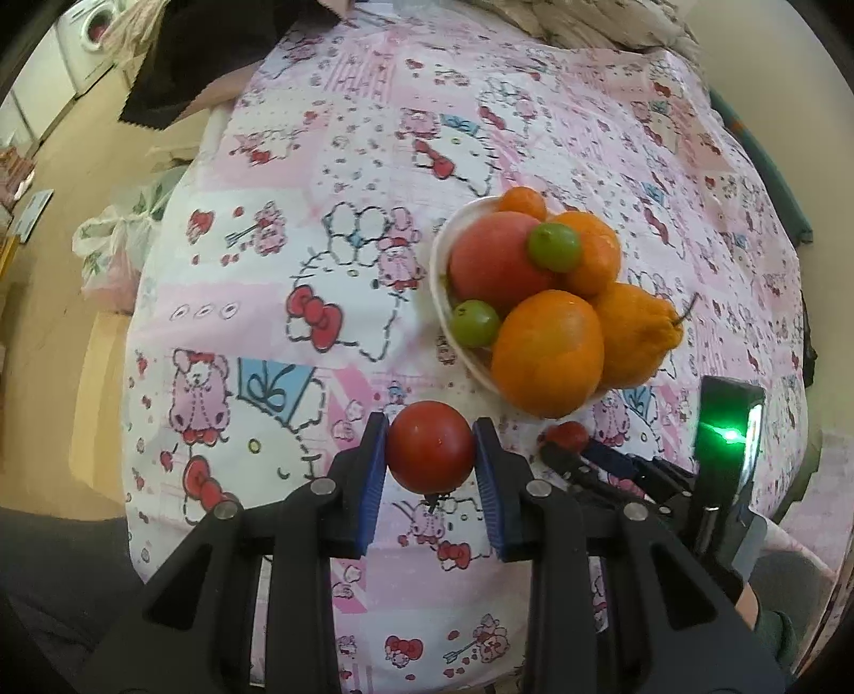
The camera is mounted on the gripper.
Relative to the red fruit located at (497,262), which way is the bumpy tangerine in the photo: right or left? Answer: Right
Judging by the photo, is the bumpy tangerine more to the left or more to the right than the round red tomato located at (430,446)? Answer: Right
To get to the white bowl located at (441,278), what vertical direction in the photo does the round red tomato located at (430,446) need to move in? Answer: Up
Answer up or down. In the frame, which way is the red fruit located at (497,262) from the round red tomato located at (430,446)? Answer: Up
